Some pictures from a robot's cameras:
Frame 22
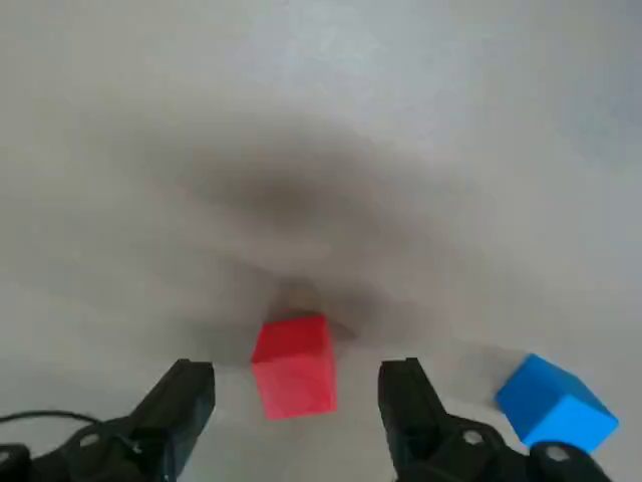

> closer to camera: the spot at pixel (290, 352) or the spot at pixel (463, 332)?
The spot at pixel (290, 352).
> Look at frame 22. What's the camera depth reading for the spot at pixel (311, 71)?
About 16.9 centimetres.
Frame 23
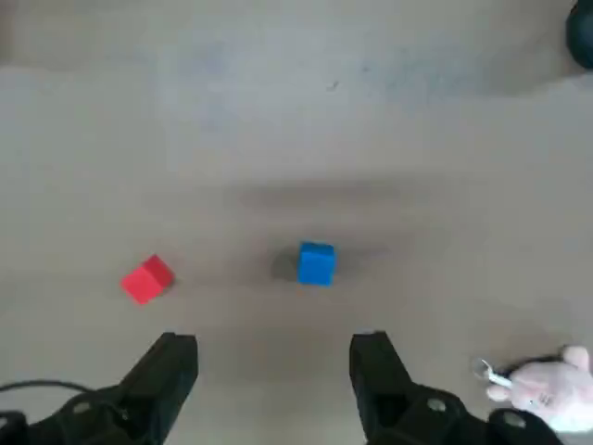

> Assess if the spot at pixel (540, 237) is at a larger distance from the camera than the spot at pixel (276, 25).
Yes.
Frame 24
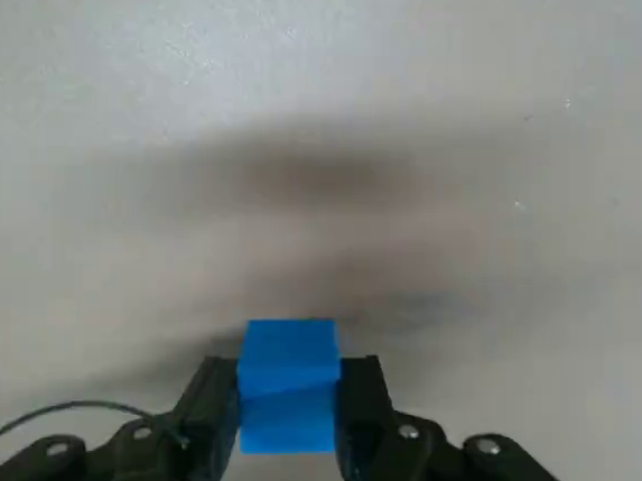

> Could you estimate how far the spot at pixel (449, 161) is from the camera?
About 15.9 centimetres.
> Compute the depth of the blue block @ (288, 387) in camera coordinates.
About 12.6 centimetres.
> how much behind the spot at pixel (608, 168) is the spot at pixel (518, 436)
About 3.5 centimetres.
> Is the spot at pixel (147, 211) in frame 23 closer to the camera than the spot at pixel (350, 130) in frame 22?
No.
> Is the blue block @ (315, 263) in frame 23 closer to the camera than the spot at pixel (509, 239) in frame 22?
No.
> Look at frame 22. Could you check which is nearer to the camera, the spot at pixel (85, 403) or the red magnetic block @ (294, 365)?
The red magnetic block @ (294, 365).
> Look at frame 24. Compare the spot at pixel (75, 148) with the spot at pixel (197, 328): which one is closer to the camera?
The spot at pixel (75, 148).
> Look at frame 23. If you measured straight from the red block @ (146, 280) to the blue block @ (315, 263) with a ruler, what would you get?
About 17.8 centimetres.
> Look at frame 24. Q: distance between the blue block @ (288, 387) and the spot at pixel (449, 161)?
About 9.7 centimetres.
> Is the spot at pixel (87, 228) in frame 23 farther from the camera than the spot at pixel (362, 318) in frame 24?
Yes.
